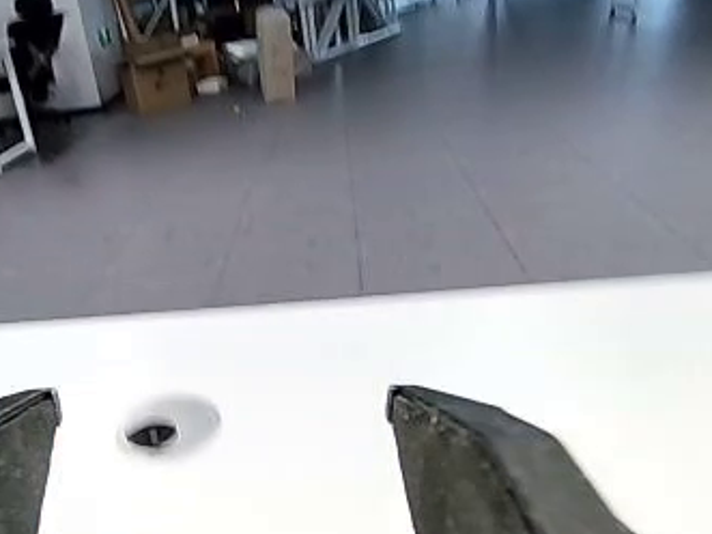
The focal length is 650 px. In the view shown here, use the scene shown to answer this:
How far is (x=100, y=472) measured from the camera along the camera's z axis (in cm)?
30.4

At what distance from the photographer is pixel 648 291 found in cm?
43.8

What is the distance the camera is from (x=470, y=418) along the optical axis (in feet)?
0.265

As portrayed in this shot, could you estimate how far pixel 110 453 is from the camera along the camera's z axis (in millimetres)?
316

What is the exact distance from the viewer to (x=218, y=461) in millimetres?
309

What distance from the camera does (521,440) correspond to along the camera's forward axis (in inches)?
2.96

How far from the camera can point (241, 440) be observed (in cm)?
32.3

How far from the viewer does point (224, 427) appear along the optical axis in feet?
1.099
